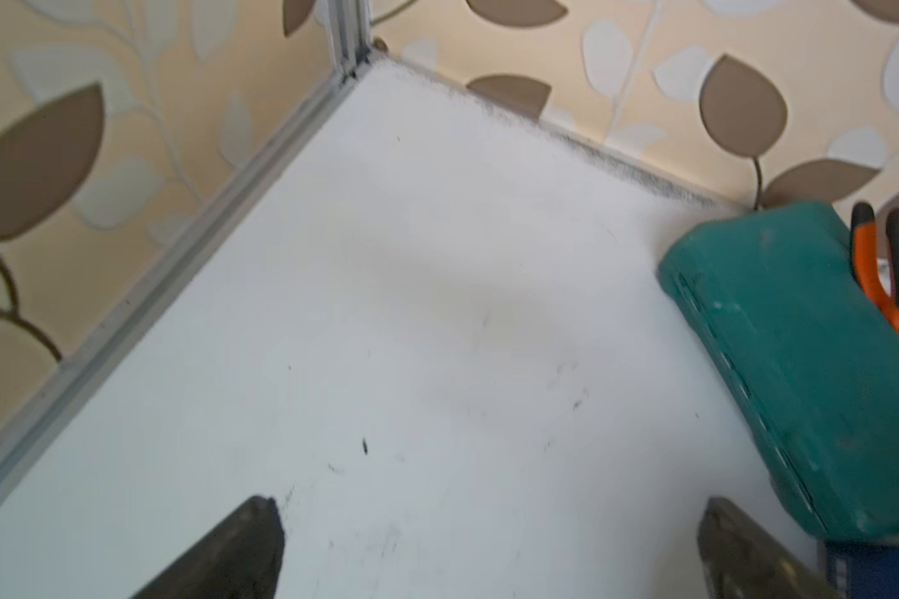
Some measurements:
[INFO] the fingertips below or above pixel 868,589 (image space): above
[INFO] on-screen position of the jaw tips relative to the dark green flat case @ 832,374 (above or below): below
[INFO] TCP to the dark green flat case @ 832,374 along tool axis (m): 0.20
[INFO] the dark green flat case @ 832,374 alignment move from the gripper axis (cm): right by 26, then down by 12
